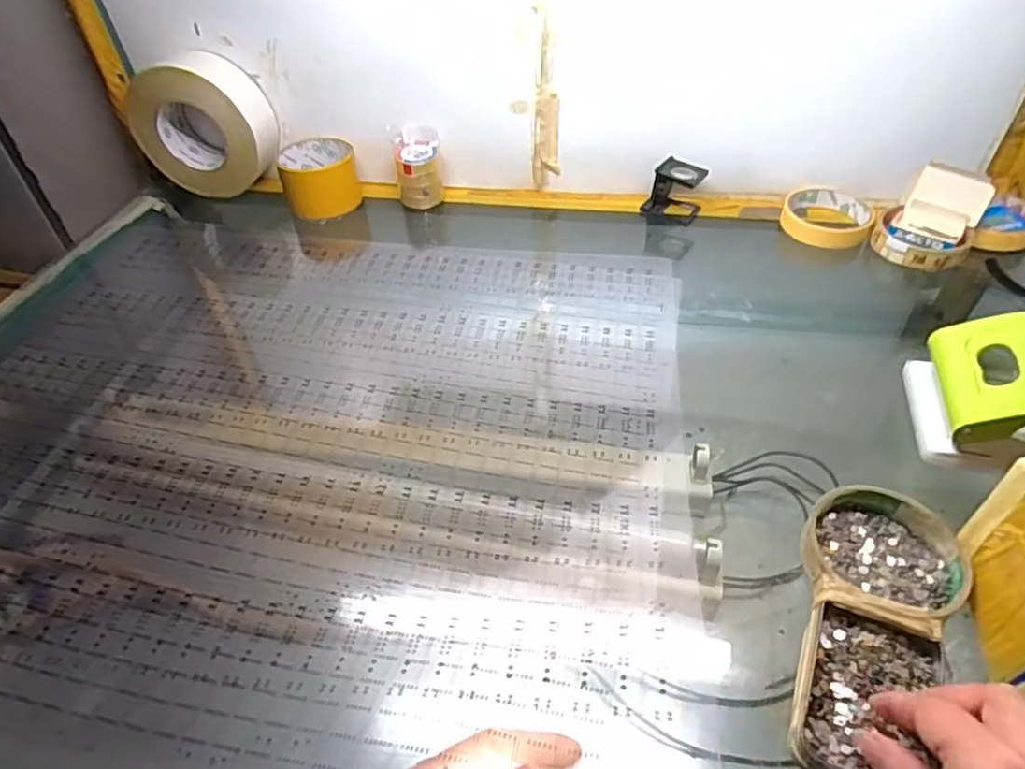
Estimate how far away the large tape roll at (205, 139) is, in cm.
68.1
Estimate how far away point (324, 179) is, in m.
0.654
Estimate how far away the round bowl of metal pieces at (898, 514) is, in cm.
35.8
